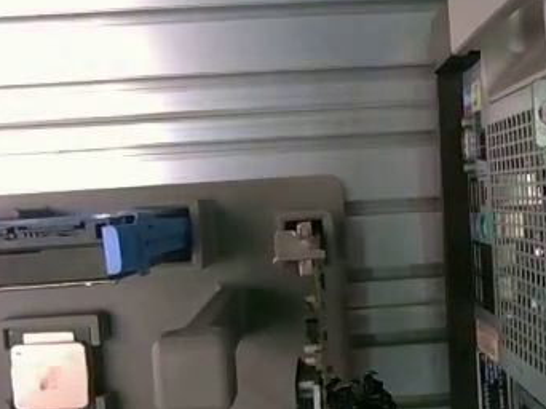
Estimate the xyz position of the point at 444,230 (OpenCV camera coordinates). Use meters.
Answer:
(0.098, 0.015, 0.351)

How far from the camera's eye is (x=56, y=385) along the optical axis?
0.357 m

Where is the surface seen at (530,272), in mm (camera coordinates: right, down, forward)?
(111, 29, 262)

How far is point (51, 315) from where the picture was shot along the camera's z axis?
363 millimetres

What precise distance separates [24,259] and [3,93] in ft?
0.648

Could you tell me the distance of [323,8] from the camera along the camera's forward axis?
0.372 m

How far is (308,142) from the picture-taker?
0.373 meters

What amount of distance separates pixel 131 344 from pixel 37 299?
6.0cm

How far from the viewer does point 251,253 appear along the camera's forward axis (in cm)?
36.9

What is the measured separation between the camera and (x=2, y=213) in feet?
1.229

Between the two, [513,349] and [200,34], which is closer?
[513,349]

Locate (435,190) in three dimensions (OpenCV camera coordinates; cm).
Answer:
(9.7, -0.8, 36.9)

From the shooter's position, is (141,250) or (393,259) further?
(393,259)

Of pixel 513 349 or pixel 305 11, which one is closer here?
pixel 513 349

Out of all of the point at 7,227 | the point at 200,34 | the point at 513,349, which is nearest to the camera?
the point at 7,227

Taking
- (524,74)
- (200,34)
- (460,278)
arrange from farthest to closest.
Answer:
1. (200,34)
2. (460,278)
3. (524,74)

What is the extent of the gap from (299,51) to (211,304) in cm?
16.0

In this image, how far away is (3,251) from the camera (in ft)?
0.738

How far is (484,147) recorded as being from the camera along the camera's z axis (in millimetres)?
317

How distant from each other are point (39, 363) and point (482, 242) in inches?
9.97

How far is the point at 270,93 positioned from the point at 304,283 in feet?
0.372

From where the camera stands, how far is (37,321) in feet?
1.184

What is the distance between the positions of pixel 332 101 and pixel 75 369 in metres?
0.211
